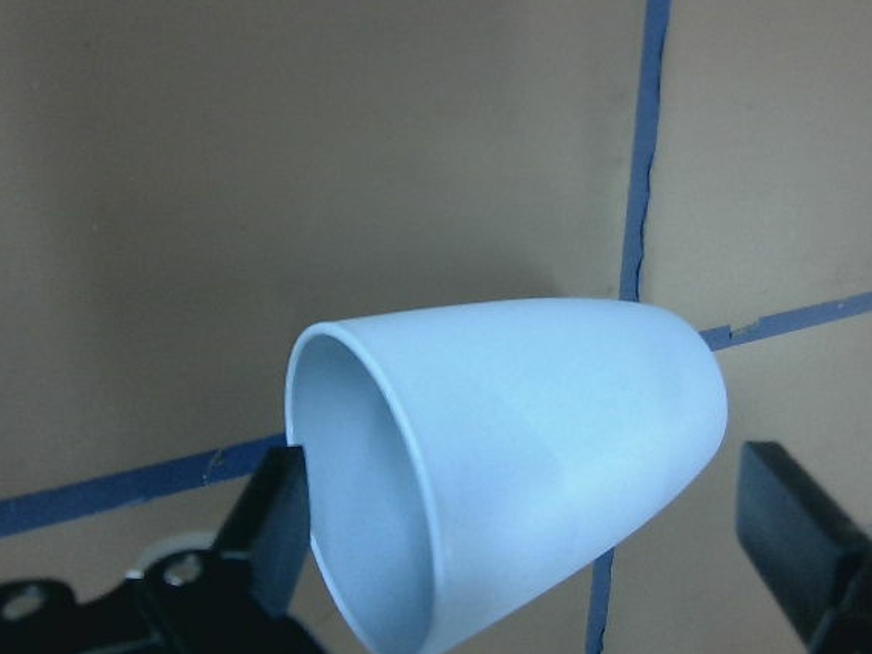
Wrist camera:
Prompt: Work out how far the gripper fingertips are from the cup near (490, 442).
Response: 0.02 metres

